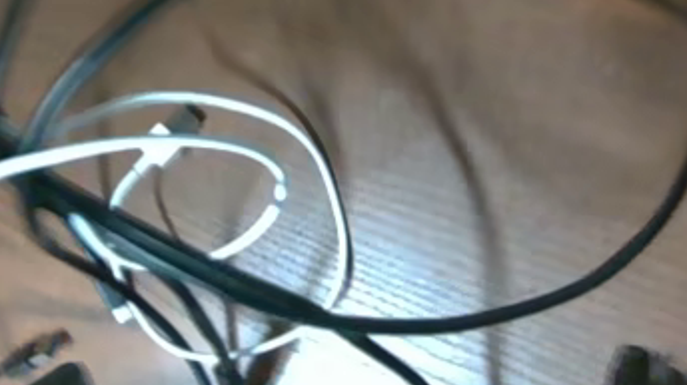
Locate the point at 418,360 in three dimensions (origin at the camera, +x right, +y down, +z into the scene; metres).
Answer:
(0.030, 0.067, 0.260)

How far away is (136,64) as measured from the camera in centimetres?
29.2

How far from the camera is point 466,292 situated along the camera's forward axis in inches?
9.90

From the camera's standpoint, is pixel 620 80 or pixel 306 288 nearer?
pixel 620 80

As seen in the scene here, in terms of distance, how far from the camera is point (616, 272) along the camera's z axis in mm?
233

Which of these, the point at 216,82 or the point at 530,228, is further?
the point at 216,82

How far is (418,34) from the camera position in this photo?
0.25 m

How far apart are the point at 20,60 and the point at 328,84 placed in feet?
0.53

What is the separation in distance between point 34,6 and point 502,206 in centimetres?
23.9

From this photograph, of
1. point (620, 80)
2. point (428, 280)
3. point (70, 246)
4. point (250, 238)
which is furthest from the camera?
point (70, 246)

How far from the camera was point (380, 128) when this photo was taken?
258 mm

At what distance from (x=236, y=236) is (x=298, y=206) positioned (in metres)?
0.03

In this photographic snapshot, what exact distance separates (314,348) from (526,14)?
157 mm

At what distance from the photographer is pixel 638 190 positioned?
22.9 centimetres

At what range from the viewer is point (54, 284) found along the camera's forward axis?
31.8cm

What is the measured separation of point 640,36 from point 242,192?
0.17 m

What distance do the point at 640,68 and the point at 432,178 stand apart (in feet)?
0.27

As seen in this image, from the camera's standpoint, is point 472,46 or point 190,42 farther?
point 190,42

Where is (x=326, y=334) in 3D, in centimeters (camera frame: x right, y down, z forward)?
(-0.7, 5.9, 27.2)

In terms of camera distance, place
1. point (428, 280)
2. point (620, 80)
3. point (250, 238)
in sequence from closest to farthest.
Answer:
1. point (620, 80)
2. point (428, 280)
3. point (250, 238)

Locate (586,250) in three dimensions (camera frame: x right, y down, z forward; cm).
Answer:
(8.8, 2.1, 23.6)

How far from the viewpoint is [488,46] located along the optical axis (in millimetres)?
242

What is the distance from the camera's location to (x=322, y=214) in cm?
26.8
